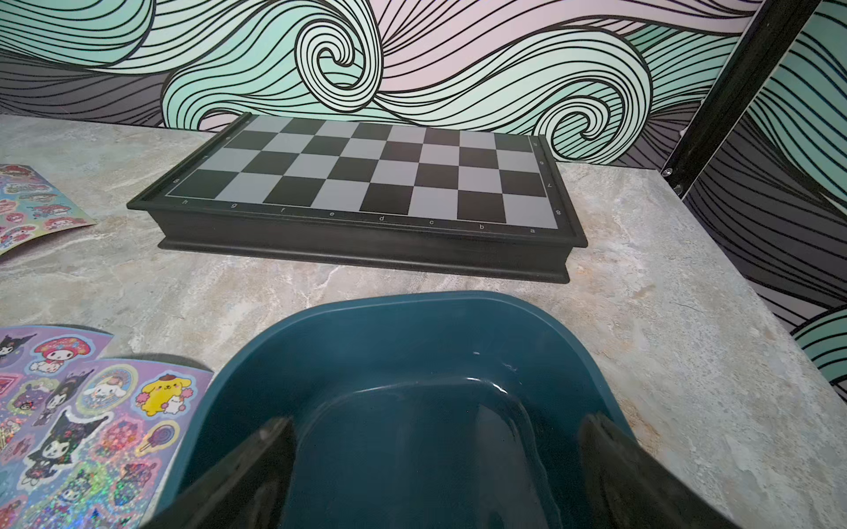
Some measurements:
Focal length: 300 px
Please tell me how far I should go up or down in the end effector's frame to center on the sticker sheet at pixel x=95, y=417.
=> Move 6 cm down.
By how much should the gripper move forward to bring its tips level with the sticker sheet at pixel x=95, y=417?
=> 5 cm from the fingertips.
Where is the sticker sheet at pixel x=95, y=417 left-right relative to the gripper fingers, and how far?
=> Probably 19 cm to the left.
